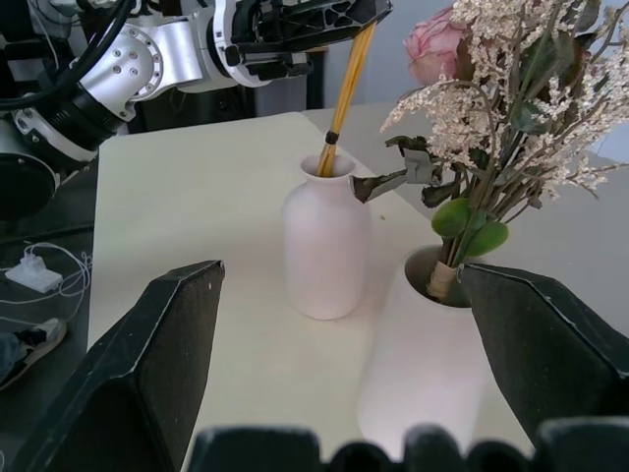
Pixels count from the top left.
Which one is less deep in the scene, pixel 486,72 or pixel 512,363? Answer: The closer one is pixel 512,363.
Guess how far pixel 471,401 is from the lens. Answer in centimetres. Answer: About 22.1 cm.
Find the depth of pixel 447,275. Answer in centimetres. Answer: About 21.6 cm.
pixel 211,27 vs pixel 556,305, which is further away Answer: Pixel 211,27.
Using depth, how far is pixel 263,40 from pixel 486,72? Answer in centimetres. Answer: Around 15.6 cm, point to point.
